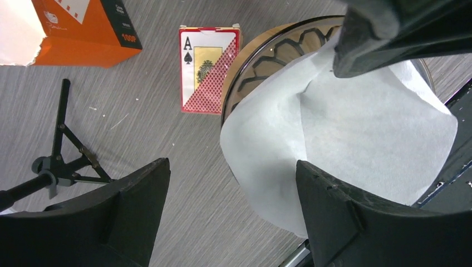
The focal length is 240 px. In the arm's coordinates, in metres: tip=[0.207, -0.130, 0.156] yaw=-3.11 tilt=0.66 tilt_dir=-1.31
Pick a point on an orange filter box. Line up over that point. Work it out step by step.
Orange filter box: at (64, 33)
Where the gripper would land: (255, 122)
Gap right in the image ≈ -0.131 m
Gap up in the image ≈ 0.085 m
Image right, in the arm's axes = (cos(yaw), sin(yaw)) = (cos(-3.11), sin(-3.11)) = (-1.000, -0.032)
Image up, in the arm's axes = (-sin(yaw), cos(yaw)) = (0.032, -1.000)
Move = gap right × image right + gap up × image up = -0.131 × (-1.000, -0.032) + 0.085 × (0.032, -1.000) = (0.134, -0.081) m
Target = tip + move = (0.207, -0.130) + (0.134, -0.081) = (0.341, -0.211) m
Length of the move = √(0.134² + (-0.081)²) = 0.157 m
Lined up already (within 0.02 m)? 0.157 ≥ 0.02, so no
